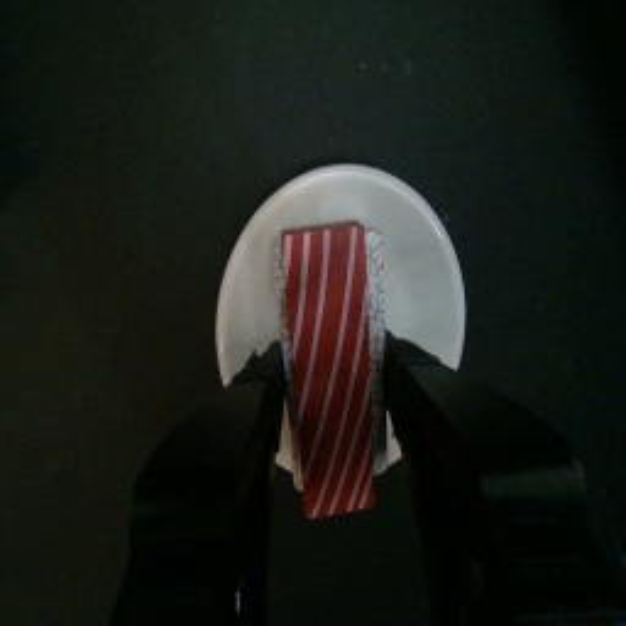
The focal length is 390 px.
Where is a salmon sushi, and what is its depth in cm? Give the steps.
Position in the image: (333, 368)
Opposite edges: (287, 373), (382, 366)
Apparent size = √((382 − 287)² + (373 − 366)²) = 95 px
Real size ≈ 3.2 cm
Depth = focal length × real size ÷ apparent size = 390 × 3.2 ÷ 95 = 13.1 cm
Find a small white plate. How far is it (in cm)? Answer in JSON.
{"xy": [416, 270], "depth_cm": 15.4}
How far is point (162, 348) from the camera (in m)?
0.162
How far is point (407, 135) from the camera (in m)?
0.154
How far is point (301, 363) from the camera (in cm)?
12.5
